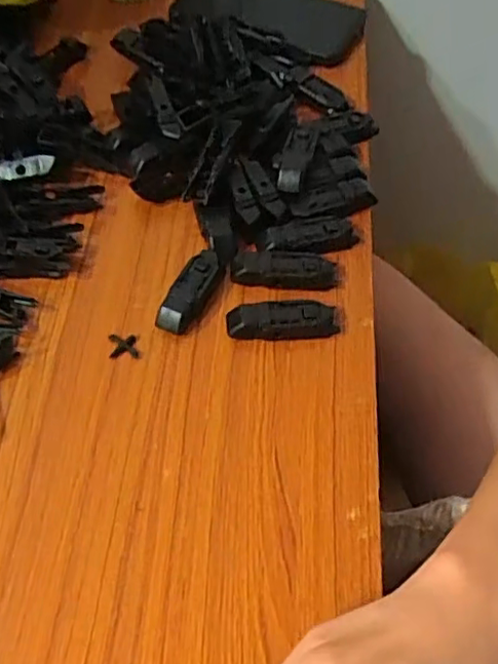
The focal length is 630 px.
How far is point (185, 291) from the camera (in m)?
0.390
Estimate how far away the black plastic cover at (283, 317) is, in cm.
38.2
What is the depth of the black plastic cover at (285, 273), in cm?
40.0
